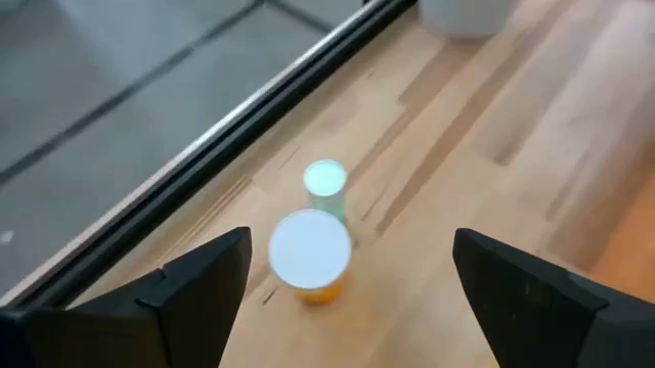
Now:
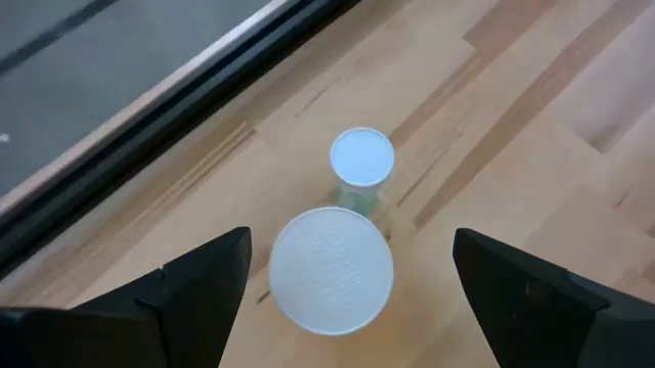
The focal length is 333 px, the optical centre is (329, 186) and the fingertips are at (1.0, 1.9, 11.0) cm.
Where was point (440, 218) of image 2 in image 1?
[394, 226]
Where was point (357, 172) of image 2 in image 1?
[323, 187]
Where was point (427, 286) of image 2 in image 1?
[390, 276]
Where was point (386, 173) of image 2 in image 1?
[341, 185]
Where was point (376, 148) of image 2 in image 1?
[335, 171]
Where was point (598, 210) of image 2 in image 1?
[509, 206]
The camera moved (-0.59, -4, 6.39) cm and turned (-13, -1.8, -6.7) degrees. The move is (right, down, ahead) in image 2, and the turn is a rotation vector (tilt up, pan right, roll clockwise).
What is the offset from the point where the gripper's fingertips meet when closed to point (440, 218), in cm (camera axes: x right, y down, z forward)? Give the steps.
In image 1: (394, 226)
Lens distortion: small
Without the rotation = (394, 226) rotated by (13, 1.8, 6.7) degrees = (404, 158)
Parallax in y = 158 - 218 = -60 px
Pixels from centre = 158 - 186 = -28 px
Depth = (focal length * move down - pixels from centre * move ahead) / parallax = (333 * (-4) - (-28) * 6.39) / (-60) = (-1332 - (-178.92)) / (-60) = -1153.08 / (-60) = 19.2 cm
Right of the camera = (x - centre x) * depth / focal length = (440 - 329) * 19.2 / 333 = 6.4 cm
Down from the camera = (y - centre y) * depth / focal length = (218 - 186) * 19.2 / 333 = 1.8 cm
From the fingertips = (right, down, depth) - fingertips = (6.4, 1.8, 19.2) - (1.0, 1.9, 11.0) = (5.4, -0.1, 8.2) cm
Would closing now pinch that exact spot? no
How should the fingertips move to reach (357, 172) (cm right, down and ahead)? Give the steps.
In image 1: (323, 187)
Lens distortion: small
Without the rotation = (323, 187) rotated by (13, 1.8, 6.7) degrees = (338, 110)
Parallax in y = 110 - 172 = -62 px
Pixels from centre = 110 - 186 = -76 px
Depth = (focal length * move down - pixels from centre * move ahead) / parallax = (333 * (-4) - (-76) * 6.39) / (-62) = (-1332 - (-485.64)) / (-62) = -846.36 / (-62) = 13.7 cm
Right of the camera = (x - centre x) * depth / focal length = (357 - 329) * 13.7 / 333 = 1.2 cm
Down from the camera = (y - centre y) * depth / focal length = (172 - 186) * 13.7 / 333 = -0.6 cm
From the fingertips = (right, down, depth) - fingertips = (1.2, -0.6, 13.7) - (1.0, 1.9, 11.0) = (0.2, -2.5, 2.7) cm
Would closing now pinch that exact spot? no
